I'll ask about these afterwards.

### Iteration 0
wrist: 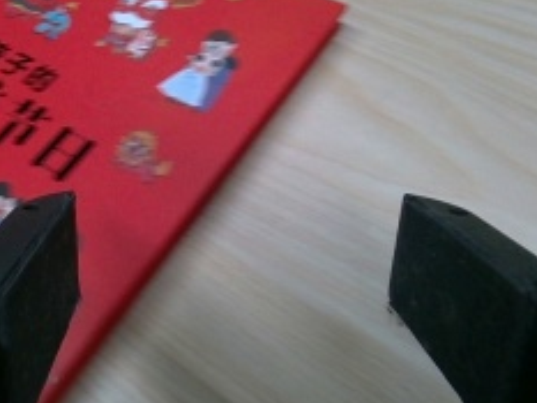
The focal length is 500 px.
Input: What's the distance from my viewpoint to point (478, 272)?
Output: Point (478, 272) appears at a camera distance of 0.08 m.
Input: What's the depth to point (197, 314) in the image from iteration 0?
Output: Point (197, 314) in the image from iteration 0 is at a depth of 0.12 m.
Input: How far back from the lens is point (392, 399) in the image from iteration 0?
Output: Judging by eye, point (392, 399) in the image from iteration 0 is 0.12 m from the camera.

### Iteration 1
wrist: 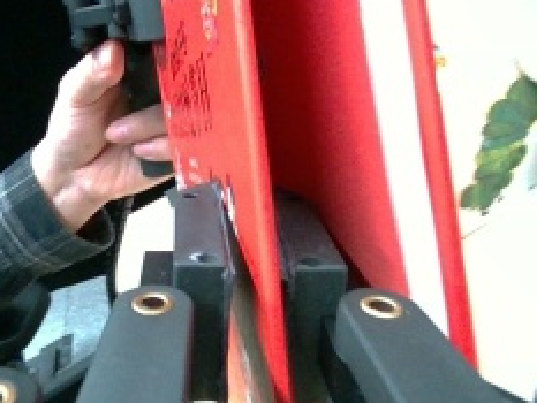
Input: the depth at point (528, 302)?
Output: The estimated depth of point (528, 302) from the camera is 0.32 m.
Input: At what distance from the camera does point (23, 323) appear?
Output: The range from the camera to point (23, 323) is 0.43 m.
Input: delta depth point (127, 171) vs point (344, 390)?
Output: The front-to-back separation from point (344, 390) back to point (127, 171) is 0.22 m.

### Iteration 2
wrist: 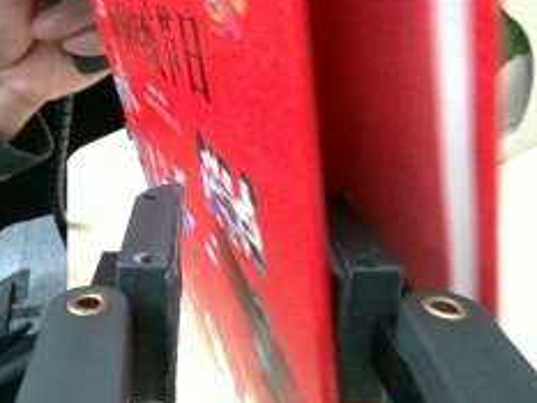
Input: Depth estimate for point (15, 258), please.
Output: From where the picture was taken, point (15, 258) is about 1.48 m away.
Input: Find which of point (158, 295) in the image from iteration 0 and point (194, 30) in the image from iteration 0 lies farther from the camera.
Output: Ranking point (158, 295) in the image from iteration 0 and point (194, 30) in the image from iteration 0 by depth, the farther comes out as point (194, 30) in the image from iteration 0.
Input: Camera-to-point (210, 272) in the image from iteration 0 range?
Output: Point (210, 272) in the image from iteration 0 sits 0.13 m from the camera.
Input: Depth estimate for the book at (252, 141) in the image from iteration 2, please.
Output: From the lens, the book at (252, 141) in the image from iteration 2 is about 0.08 m away.
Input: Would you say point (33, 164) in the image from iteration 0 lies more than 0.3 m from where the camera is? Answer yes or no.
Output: no
